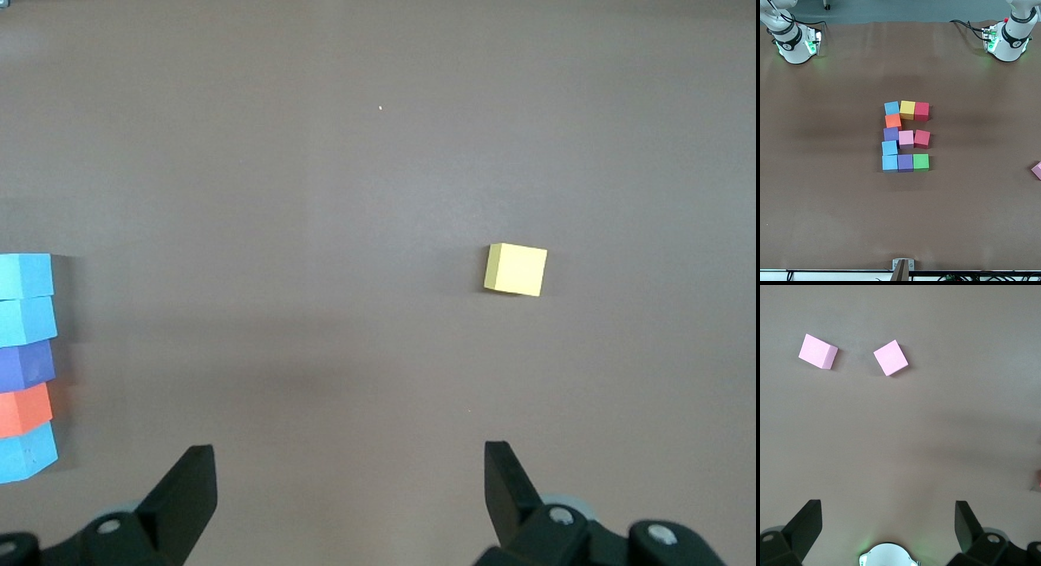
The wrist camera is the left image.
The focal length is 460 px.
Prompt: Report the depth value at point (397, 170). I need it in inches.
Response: 25.1

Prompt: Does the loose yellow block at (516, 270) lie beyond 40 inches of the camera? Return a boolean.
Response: false

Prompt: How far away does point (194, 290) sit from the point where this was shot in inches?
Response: 25.4

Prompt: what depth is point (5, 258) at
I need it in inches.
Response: 22.4

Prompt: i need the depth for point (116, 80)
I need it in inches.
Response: 24.4

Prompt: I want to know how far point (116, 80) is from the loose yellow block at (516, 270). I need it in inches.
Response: 23.6

